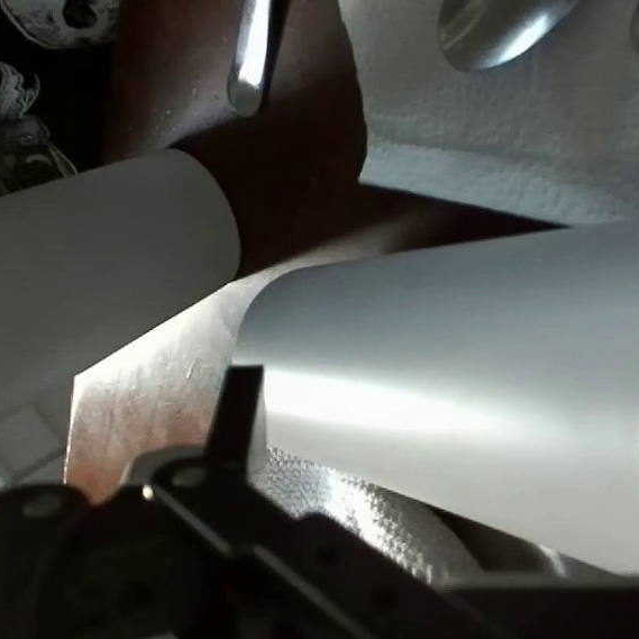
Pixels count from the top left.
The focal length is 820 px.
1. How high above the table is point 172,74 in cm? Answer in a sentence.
It's 0.0 cm up.
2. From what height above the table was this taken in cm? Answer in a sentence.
It's 20.8 cm up.
